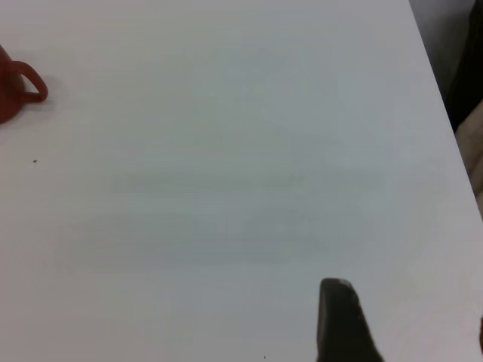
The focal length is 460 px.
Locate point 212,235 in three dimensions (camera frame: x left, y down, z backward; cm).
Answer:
(2.6, 5.1, -46.9)

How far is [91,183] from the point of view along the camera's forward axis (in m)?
0.503

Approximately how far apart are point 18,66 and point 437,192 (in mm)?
468

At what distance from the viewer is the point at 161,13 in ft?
2.109

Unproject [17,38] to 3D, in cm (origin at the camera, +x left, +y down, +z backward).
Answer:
(29.4, -19.6, -62.1)

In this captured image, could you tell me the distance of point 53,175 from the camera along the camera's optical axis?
1.669 feet

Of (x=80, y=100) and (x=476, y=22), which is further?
(x=476, y=22)

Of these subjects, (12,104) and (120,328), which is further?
(12,104)

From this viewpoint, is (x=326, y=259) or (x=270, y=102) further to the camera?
(x=270, y=102)

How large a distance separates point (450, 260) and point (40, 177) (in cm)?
43.5

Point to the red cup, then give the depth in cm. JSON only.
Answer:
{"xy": [14, 89], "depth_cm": 51.8}

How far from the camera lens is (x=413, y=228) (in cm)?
46.8

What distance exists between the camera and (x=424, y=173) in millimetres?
502

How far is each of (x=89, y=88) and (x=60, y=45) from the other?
0.300 ft

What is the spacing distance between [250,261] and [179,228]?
0.081 metres

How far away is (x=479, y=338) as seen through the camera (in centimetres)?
41.4

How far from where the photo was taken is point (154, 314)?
428 mm

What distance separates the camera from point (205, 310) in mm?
429
